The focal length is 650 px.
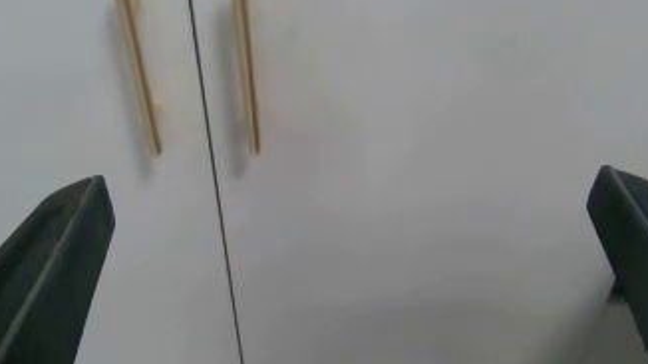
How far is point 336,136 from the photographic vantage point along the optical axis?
1.814 feet

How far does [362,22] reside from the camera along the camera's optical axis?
1.610 ft

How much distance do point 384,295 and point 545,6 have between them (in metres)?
0.33

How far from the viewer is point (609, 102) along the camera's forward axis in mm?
551

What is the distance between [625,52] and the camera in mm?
523

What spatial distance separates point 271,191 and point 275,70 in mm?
122

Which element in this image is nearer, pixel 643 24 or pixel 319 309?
pixel 643 24

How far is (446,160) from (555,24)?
0.14m

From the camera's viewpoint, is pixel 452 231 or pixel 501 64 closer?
pixel 501 64

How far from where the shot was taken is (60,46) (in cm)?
48.3

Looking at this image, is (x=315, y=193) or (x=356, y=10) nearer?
(x=356, y=10)

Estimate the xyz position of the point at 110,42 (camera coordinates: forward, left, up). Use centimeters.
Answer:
(48.4, 15.9, 10.3)

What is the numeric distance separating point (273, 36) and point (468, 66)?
0.15 metres

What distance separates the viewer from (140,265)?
2.074ft

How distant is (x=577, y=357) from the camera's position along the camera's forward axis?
0.77 meters

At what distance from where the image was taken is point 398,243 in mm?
638

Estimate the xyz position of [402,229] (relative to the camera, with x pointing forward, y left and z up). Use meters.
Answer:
(0.627, -0.075, -0.047)

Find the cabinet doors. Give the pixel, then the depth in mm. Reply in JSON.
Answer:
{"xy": [428, 156], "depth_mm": 573}
